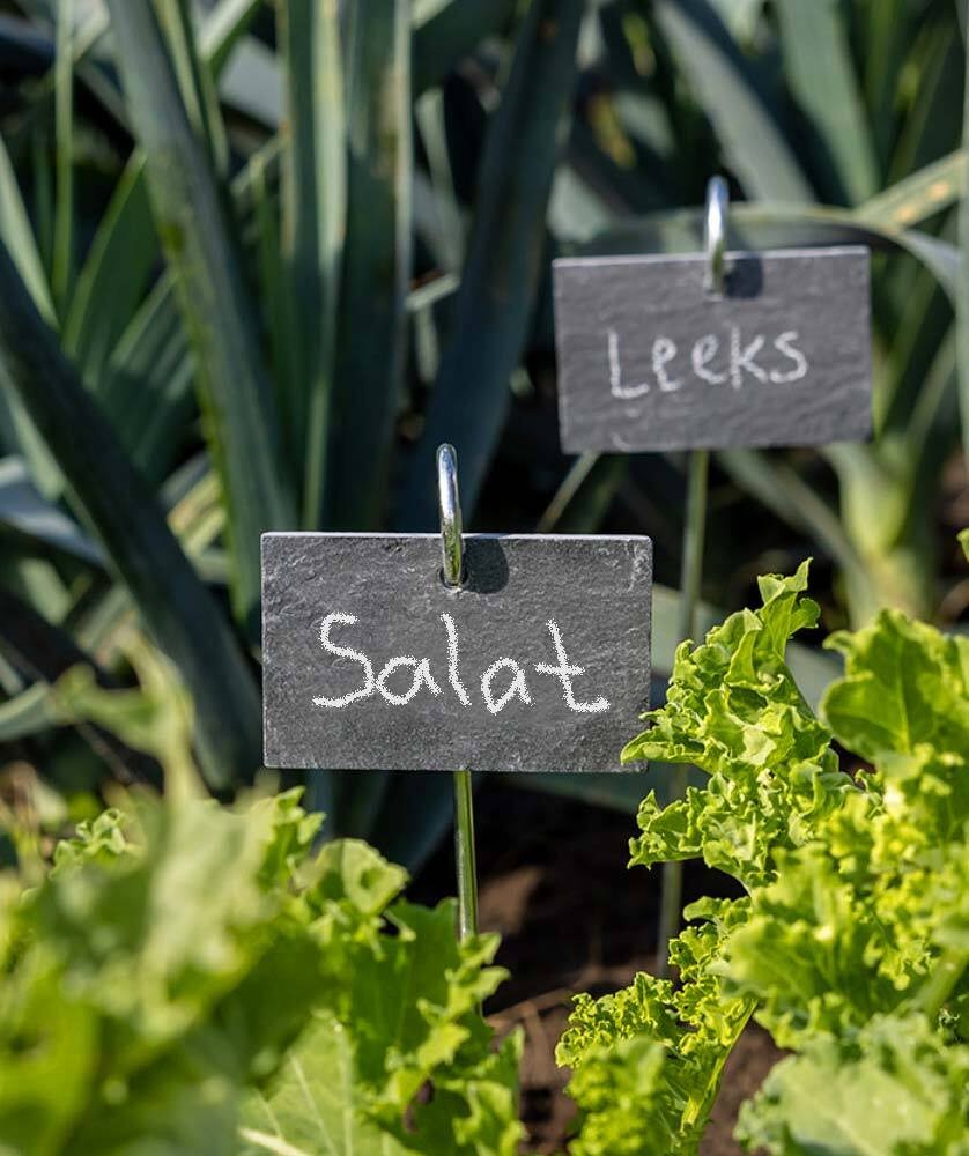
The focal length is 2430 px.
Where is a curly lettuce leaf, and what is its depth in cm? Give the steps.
Position in the image: (741, 746)
Endpoints: (718, 868), (771, 577)
Apparent span = sqrt((771 - 718)^2 + (868 - 577)^2) = 296 px
Real span: about 7.5 cm
Depth = focal length * real span / apparent span = 2430 * 7.5 / 296 = 61.6 cm
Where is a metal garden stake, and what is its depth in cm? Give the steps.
Position in the image: (692, 553)
Endpoints: (663, 975), (720, 177)
Apparent span = sqrt((720 - 663)^2 + (975 - 177)^2) = 800 px
Real span: about 27.0 cm
Depth = focal length * real span / apparent span = 2430 * 27.0 / 800 = 82.0 cm
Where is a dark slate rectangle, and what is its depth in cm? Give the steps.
Position in the image: (481, 635)
Endpoints: (263, 652), (648, 649)
Apparent span = sqrt((648 - 263)^2 + (652 - 649)^2) = 385 px
Real span: about 10.0 cm
Depth = focal length * real span / apparent span = 2430 * 10.0 / 385 = 63.1 cm
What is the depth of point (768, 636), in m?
0.61
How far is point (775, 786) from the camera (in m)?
0.61
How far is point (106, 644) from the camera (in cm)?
100.7
